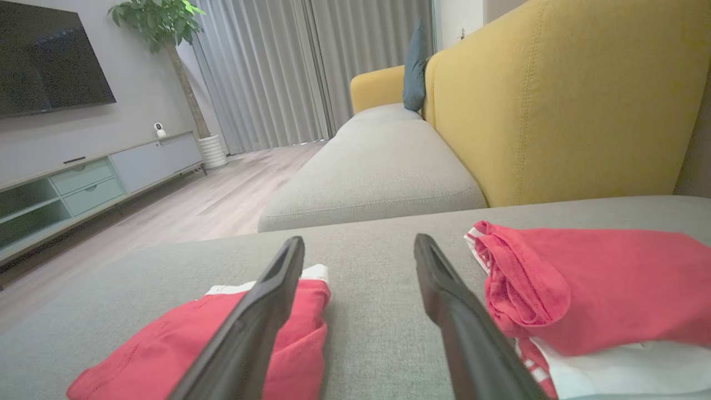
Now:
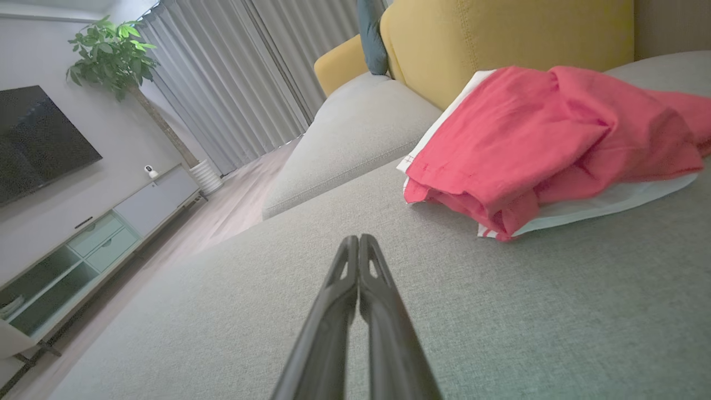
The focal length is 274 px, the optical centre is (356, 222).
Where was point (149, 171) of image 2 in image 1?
[158, 129]
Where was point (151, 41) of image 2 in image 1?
[202, 6]
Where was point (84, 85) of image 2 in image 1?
[123, 27]
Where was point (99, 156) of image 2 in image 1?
[112, 100]
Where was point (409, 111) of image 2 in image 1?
[437, 162]
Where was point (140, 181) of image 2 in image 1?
[145, 136]
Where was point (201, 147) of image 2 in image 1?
[217, 121]
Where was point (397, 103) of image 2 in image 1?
[427, 149]
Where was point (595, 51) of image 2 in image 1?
[642, 170]
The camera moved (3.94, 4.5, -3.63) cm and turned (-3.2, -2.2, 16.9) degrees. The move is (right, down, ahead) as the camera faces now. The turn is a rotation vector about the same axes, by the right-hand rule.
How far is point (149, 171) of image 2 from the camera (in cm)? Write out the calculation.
Match in image 1: (158, 129)
Lens distortion: small
Without the rotation = (158, 129) rotated by (3.2, 2.2, -16.9) degrees = (151, 175)
Parallax in y = 175 - 171 = 4 px, too small to triangulate
Estimated depth ~ 290.3 cm
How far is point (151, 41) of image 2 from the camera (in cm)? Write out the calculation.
Match in image 1: (202, 6)
Lens distortion: too large to triangulate
Estimated depth ~ 325.4 cm
